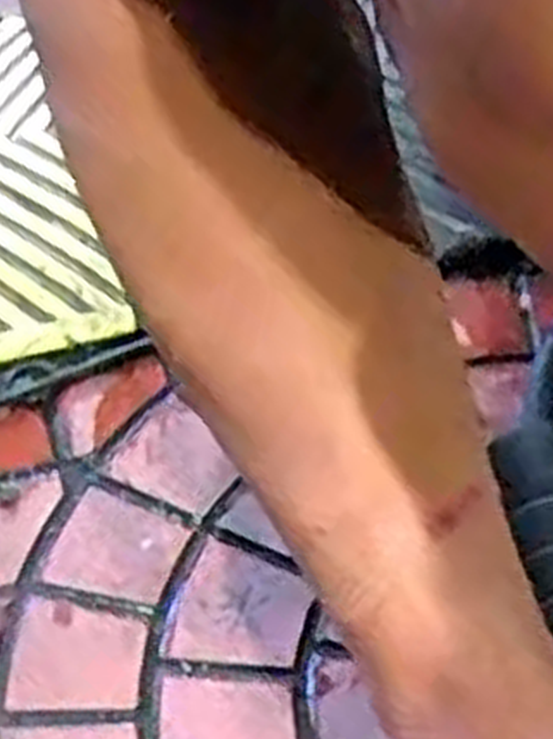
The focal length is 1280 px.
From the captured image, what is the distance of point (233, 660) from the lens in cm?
52.5

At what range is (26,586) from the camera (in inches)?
21.53

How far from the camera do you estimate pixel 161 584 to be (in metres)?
0.56

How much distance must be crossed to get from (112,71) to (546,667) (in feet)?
0.60

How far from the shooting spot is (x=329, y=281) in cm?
32.9

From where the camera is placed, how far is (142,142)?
335 millimetres

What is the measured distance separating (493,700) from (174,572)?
0.28 meters

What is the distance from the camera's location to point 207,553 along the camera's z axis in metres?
0.56

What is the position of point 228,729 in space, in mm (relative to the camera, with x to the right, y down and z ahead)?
(-19, 144, 501)

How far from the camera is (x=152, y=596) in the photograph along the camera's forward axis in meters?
0.55

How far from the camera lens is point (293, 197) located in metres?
0.33

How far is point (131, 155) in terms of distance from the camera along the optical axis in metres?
0.34

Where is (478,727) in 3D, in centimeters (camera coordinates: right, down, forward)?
(4.7, 8.3, 29.6)

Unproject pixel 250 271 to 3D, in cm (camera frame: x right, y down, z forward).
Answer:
(-0.7, -2.4, 32.9)
